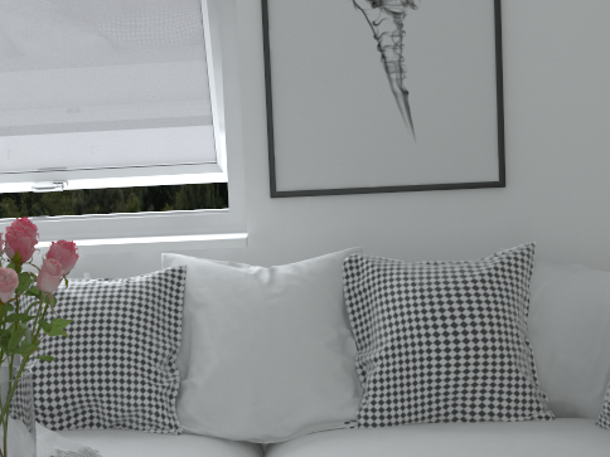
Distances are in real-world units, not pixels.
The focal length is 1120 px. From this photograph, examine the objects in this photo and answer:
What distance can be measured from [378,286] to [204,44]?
1.15 m

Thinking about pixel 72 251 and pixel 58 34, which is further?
pixel 58 34

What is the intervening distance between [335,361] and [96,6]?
4.91 ft

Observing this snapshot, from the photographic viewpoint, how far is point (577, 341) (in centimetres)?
302

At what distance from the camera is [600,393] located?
298cm

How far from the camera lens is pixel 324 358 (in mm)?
2998

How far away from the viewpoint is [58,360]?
3019 mm

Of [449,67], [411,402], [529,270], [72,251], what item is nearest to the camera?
[72,251]

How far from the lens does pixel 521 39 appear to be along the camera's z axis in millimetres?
3470

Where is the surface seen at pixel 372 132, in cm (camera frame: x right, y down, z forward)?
(21, -30, 349)

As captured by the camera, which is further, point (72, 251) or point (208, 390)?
point (208, 390)

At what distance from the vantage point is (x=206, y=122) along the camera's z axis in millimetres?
3932

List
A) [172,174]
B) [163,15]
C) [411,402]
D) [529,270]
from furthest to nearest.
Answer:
[172,174] → [163,15] → [529,270] → [411,402]

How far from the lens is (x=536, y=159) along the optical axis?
11.5 ft

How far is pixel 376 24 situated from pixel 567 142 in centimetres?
69

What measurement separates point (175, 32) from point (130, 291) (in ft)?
3.41

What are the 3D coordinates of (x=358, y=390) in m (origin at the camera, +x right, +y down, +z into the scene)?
(0.14, 0.44, 3.03)

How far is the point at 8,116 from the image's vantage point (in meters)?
3.90

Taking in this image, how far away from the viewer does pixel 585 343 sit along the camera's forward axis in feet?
9.88

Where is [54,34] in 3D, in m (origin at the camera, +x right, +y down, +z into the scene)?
(-0.84, -0.66, 3.72)

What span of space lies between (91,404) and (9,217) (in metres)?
5.16

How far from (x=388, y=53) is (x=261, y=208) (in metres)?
0.62

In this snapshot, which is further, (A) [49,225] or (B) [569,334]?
(A) [49,225]
